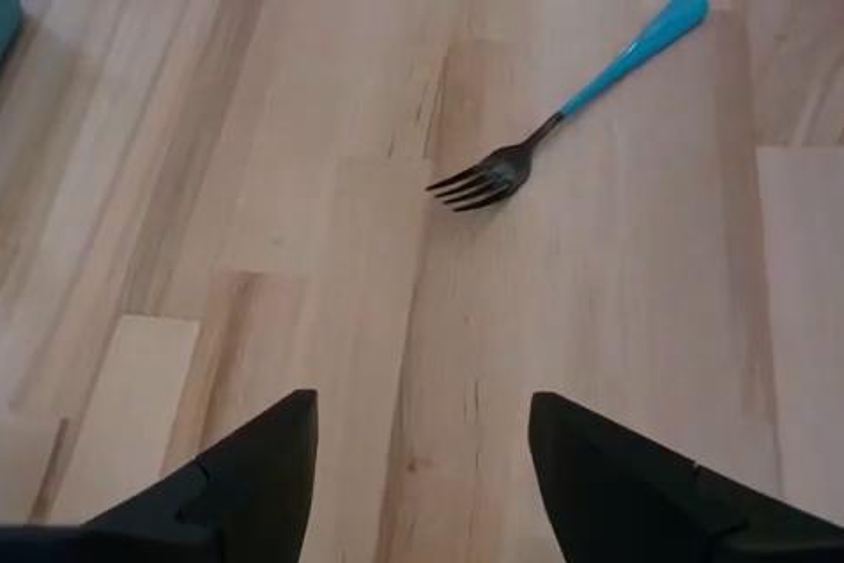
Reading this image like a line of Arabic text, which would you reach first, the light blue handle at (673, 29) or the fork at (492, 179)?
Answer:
the light blue handle
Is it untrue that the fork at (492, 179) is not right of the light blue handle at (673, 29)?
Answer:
no
